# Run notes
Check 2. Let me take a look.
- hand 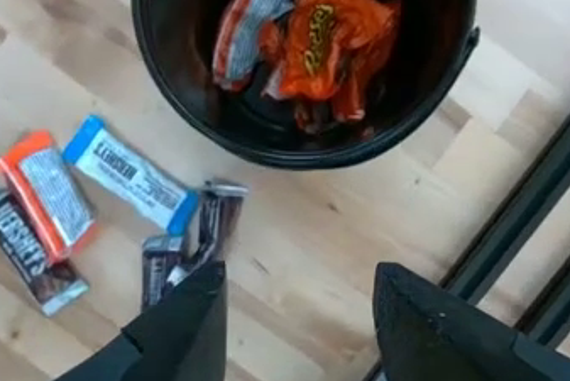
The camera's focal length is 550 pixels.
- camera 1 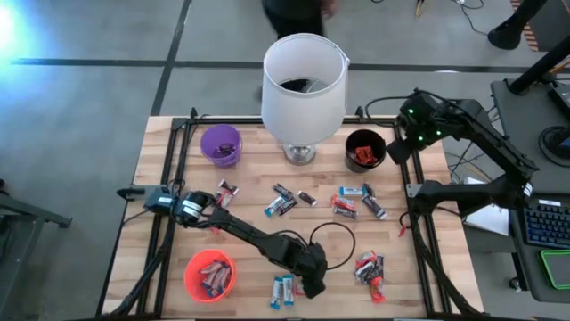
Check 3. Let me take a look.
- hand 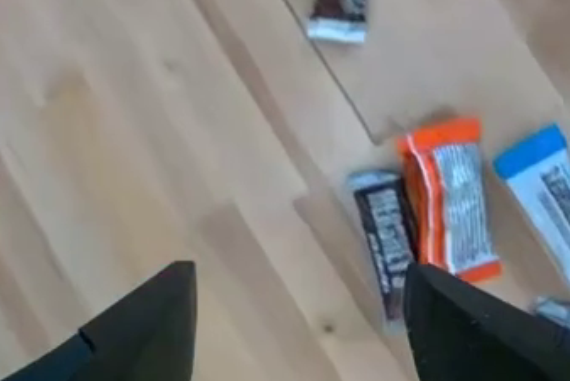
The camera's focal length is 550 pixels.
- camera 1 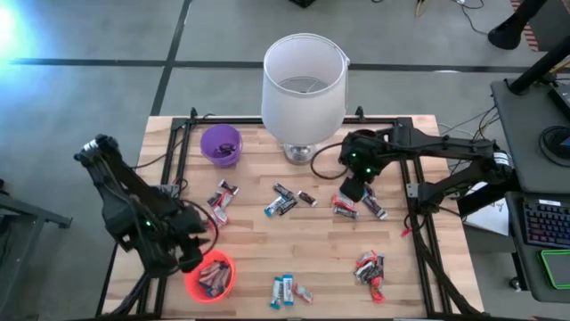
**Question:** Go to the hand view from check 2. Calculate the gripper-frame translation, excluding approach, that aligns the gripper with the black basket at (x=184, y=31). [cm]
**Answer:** left: 5.4; up: 3.6

